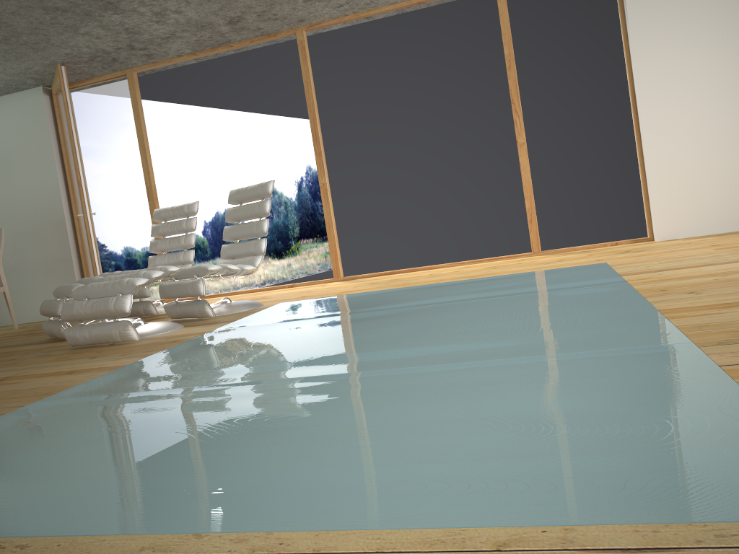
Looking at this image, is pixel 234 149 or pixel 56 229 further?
pixel 56 229

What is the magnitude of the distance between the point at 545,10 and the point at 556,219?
1.81 m

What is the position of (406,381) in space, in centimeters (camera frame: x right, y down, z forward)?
(12, 38, 199)

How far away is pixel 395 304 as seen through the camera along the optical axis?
12.7ft

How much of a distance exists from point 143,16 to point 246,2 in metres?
0.85

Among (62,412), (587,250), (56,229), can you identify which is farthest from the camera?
(56,229)

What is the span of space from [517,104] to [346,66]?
1627 millimetres

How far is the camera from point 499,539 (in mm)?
968

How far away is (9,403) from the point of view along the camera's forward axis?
261 cm

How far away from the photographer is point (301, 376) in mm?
2292

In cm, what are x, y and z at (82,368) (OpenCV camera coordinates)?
(-145, 56, 324)

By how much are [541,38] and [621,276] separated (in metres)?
2.82

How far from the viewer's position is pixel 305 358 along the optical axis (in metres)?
2.61

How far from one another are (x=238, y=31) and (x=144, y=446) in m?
4.97

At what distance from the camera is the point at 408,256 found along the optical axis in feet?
19.7

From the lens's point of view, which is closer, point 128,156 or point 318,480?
point 318,480

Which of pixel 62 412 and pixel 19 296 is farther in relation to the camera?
pixel 19 296

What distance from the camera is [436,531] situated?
40.2 inches

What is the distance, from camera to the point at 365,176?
606cm

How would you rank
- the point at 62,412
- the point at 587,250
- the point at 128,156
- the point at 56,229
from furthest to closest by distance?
the point at 128,156
the point at 56,229
the point at 587,250
the point at 62,412

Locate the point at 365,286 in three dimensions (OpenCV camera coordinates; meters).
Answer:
(-0.03, 0.24, 5.27)

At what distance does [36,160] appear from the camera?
6.80 meters

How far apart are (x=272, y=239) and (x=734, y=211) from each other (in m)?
4.09
